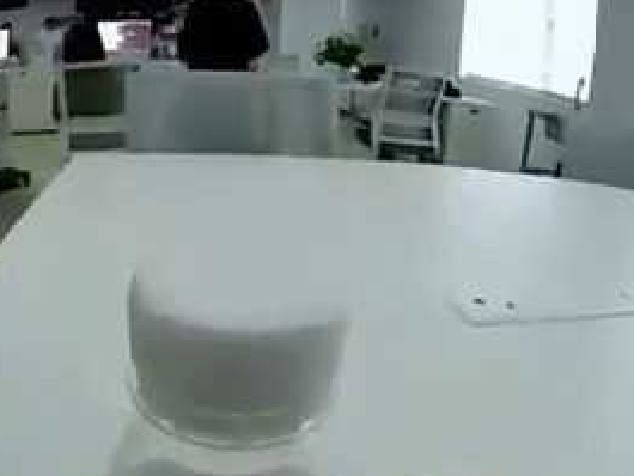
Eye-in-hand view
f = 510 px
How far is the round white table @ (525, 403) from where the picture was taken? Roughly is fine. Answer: ~33 centimetres
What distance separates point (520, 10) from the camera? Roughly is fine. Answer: ~357 centimetres
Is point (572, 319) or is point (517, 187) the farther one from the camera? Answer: point (517, 187)
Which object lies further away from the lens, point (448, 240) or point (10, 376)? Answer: point (448, 240)
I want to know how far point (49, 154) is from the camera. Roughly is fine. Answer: ~373 centimetres
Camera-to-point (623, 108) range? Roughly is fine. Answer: ~265 centimetres
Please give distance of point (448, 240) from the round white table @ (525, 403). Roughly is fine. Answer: ~31 centimetres
